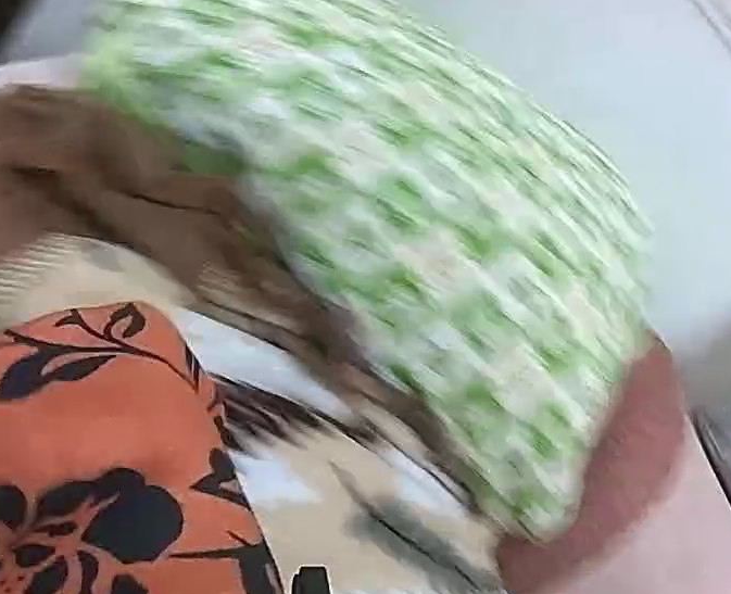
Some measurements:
<question>Point (673, 239) from point (631, 204), distance? Give it in centimetres.</question>
<answer>Estimated: 13.4cm.</answer>
<question>Find out if point (631, 204) is farther than 100cm from the camera
True or false?</question>
<answer>False.</answer>
<question>Which is nearer in depth, point (694, 224) or point (148, 177)?</question>
<answer>That's point (148, 177).</answer>
<question>Depth reading at point (407, 340)? Give it in centimetres.</question>
<answer>It's roughly 45.6cm from the lens.</answer>
<question>Is point (585, 515) out past 100cm from the camera? True or false?</question>
<answer>False.</answer>
<question>Check whether point (673, 239) lies at a greater depth than point (559, 160). True or false?</question>
<answer>True.</answer>
